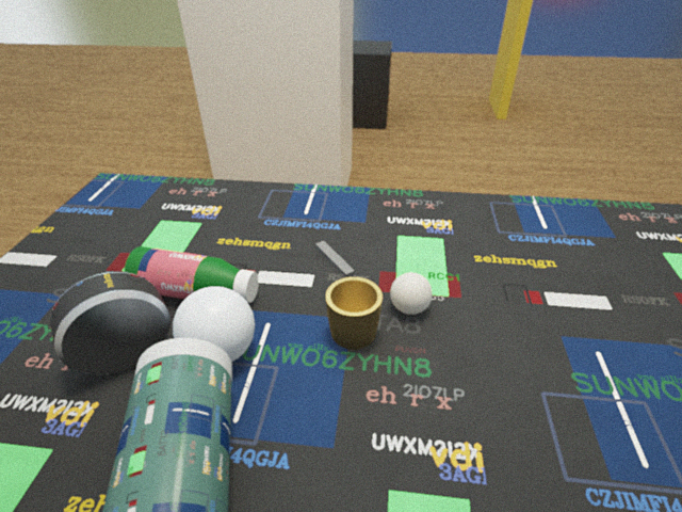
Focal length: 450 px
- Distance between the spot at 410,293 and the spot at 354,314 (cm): 7
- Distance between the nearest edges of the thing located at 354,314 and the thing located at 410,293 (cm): 2
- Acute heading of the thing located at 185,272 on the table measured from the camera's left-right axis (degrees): 14
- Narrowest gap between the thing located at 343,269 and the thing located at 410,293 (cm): 6
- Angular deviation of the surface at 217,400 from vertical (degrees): 31
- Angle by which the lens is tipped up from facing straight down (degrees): 52
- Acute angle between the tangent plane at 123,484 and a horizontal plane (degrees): 30
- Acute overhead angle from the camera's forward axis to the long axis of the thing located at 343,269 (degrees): 32
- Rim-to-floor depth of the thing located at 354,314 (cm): 4
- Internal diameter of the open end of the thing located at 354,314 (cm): 4
